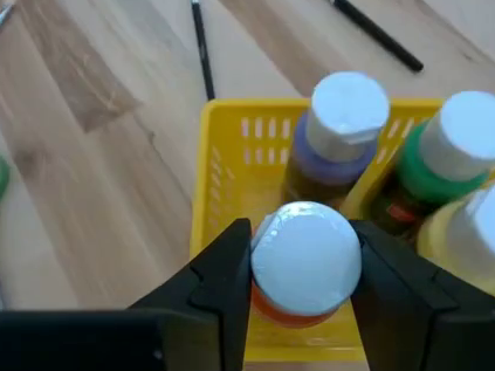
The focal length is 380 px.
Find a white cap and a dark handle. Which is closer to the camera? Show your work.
White cap: pixel (304, 245), depth ≈ 8.9 cm
Dark handle: pixel (343, 5), depth ≈ 28.1 cm
Compare the depths: 8.9 < 28.1
Closer: white cap
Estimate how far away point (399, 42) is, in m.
0.273
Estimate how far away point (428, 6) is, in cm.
28.8
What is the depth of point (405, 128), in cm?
19.4
